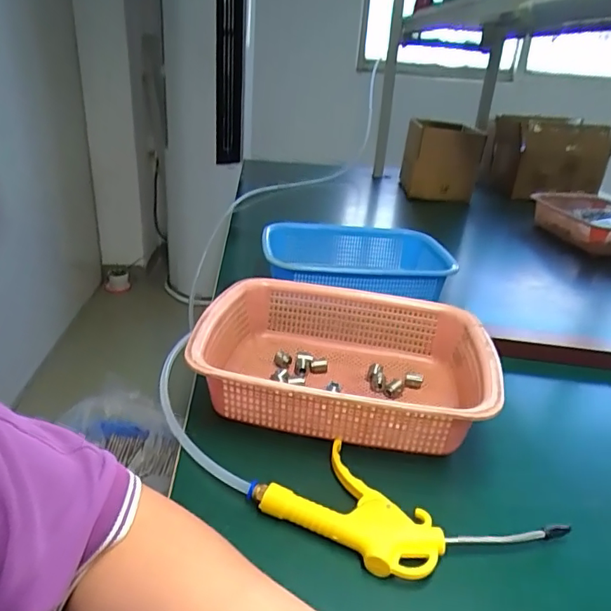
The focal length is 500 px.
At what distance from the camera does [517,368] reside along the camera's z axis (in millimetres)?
655

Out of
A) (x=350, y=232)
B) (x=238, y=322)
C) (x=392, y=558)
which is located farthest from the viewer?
(x=350, y=232)

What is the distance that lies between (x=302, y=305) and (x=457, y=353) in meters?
0.196

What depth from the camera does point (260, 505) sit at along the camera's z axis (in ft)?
1.287

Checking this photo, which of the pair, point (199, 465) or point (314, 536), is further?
point (199, 465)

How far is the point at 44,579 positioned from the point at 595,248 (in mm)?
1056

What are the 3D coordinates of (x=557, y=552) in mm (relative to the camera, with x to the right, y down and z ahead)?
(191, 187, 380)

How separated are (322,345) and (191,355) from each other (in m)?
0.216

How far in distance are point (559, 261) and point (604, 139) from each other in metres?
0.423

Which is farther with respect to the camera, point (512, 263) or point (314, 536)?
point (512, 263)

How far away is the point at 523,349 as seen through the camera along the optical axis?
25.75 inches

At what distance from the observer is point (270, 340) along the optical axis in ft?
2.094

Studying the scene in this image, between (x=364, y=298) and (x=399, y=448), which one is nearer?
(x=399, y=448)

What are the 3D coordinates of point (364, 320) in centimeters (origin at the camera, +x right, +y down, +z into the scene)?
(7.3, 1.9, 62.8)

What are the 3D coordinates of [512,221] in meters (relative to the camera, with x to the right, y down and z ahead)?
(0.529, -0.215, 1.282)

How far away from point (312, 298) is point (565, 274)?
0.679 meters

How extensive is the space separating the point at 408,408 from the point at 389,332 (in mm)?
219

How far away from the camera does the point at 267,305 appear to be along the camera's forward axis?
0.643m

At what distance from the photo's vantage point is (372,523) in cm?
37.6

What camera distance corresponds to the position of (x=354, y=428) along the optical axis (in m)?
0.451

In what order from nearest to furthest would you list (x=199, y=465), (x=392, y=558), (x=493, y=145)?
(x=392, y=558) < (x=199, y=465) < (x=493, y=145)

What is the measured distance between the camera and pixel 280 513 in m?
0.390

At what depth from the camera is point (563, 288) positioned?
103.3 cm
